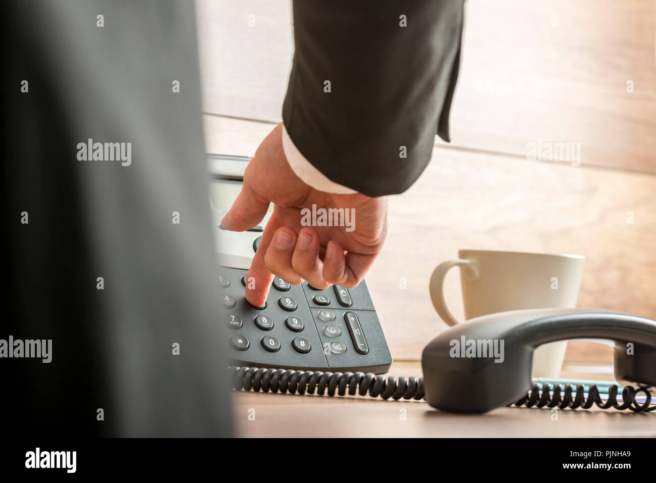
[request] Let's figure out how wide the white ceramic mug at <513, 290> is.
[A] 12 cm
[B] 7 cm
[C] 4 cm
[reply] [A] 12 cm
